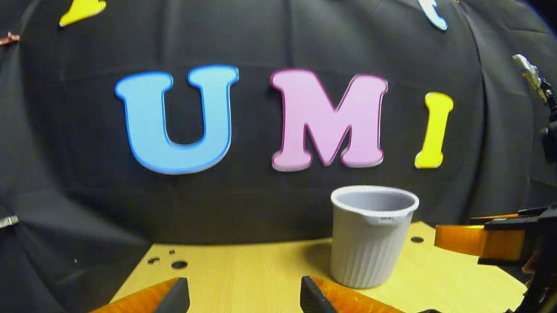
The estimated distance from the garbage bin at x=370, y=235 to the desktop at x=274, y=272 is 31.6 centimetres.
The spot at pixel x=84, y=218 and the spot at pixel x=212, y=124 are 57.9 centimetres apart.
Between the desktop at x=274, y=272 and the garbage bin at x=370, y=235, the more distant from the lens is the desktop.
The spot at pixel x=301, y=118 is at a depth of 64.9 centimetres.
